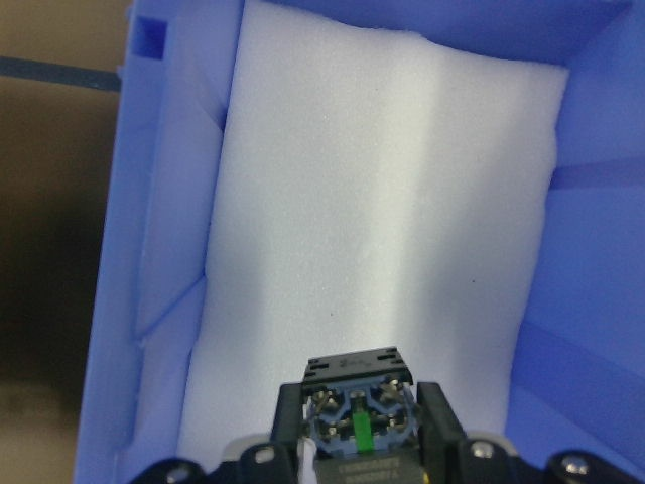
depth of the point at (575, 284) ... 8.7 inches
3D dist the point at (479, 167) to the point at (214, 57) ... 5.7 inches
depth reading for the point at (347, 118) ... 9.4 inches
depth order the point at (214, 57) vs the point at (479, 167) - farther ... The point at (479, 167)
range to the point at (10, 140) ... 9.7 inches
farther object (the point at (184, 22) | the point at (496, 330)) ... The point at (496, 330)
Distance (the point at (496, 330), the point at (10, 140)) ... 11.0 inches
